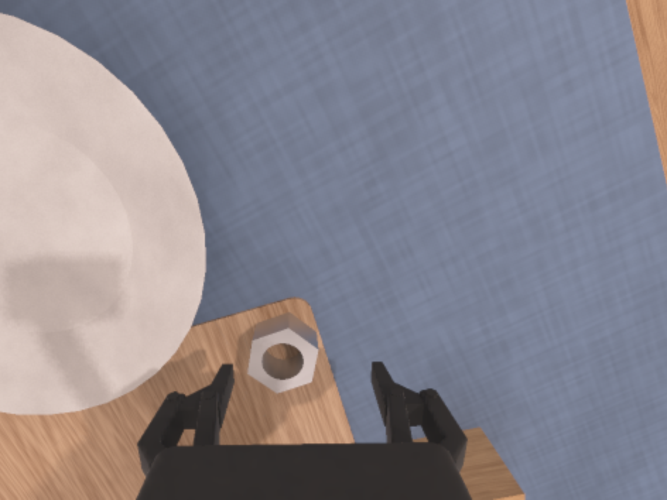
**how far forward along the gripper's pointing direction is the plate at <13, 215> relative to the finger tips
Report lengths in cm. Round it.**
roughly 4 centimeters

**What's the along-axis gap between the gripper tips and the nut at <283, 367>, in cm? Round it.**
roughly 4 centimeters

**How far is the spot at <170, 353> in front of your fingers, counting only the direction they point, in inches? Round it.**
roughly 1 inch

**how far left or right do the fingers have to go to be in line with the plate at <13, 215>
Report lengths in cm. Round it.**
left by 16 centimeters

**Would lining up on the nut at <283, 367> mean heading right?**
no

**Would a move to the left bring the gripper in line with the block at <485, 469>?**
no

